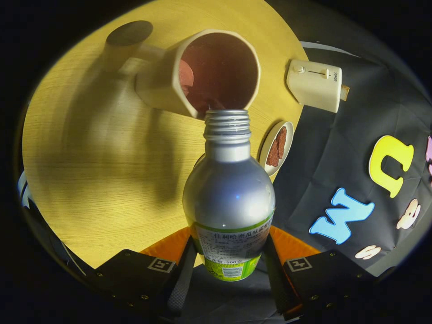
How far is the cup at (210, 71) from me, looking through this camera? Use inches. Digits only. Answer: 6
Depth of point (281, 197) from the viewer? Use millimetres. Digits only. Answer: 715
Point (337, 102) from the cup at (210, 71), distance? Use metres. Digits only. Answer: 0.44
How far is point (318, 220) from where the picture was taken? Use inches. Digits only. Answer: 23
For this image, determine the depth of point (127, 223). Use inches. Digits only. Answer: 8
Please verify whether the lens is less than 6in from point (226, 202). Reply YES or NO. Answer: YES.
